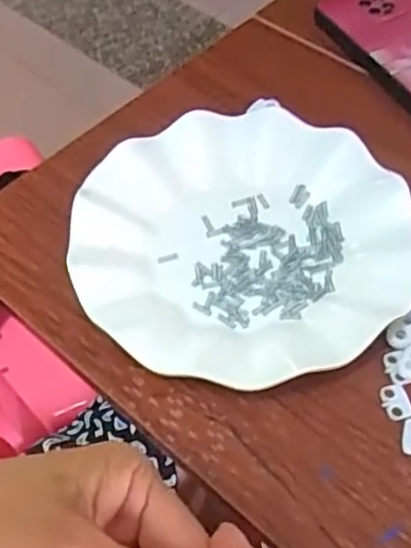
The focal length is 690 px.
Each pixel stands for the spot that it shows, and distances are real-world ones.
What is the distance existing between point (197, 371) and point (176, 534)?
0.112m

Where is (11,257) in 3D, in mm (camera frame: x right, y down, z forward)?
(-113, -9, 407)

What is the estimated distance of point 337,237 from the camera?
1.308 ft

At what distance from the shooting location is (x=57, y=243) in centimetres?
40.8

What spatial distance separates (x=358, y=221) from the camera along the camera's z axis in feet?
1.311

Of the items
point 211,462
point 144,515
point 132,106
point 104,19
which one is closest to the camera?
point 144,515

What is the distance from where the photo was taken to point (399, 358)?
35.0 cm

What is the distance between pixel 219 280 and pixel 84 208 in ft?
0.291

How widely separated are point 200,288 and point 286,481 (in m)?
0.116

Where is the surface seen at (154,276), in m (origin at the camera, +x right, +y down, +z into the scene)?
(-0.028, 0.001, 0.389)

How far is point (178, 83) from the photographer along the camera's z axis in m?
0.519

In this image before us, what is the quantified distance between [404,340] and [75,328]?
175 mm

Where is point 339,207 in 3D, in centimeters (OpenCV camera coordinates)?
(7.8, -3.9, 40.8)

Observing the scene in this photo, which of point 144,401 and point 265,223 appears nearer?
point 144,401

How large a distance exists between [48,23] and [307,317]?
4.274 ft

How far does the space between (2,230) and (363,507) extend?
261mm

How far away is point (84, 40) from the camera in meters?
1.400

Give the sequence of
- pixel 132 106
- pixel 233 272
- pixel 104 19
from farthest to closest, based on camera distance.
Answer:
pixel 104 19 → pixel 132 106 → pixel 233 272

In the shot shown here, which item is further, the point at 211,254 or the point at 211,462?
the point at 211,254

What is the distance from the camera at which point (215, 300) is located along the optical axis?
0.379 m

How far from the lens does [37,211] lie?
0.426 metres

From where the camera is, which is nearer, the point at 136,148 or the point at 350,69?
the point at 136,148

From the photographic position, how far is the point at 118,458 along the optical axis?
9.26 inches
